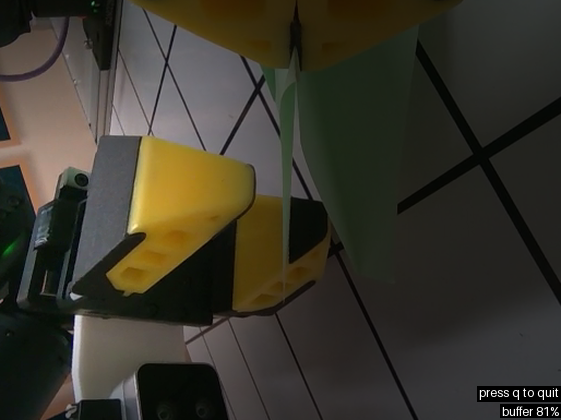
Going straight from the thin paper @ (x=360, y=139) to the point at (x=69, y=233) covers 4.9 inches.
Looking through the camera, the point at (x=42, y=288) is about 7.0 inches away.
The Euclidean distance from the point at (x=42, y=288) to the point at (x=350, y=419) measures 7.2 inches.
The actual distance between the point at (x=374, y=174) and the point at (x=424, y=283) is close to 2.0 inches.
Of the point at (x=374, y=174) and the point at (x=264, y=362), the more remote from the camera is the point at (x=264, y=362).
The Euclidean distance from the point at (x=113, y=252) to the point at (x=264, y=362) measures 9.2 inches.
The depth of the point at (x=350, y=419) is 10.0 inches.
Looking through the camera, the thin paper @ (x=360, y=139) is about 6.6 inches away.
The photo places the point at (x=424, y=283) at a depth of 6.9 inches.
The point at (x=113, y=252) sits 5.6 inches from the camera.
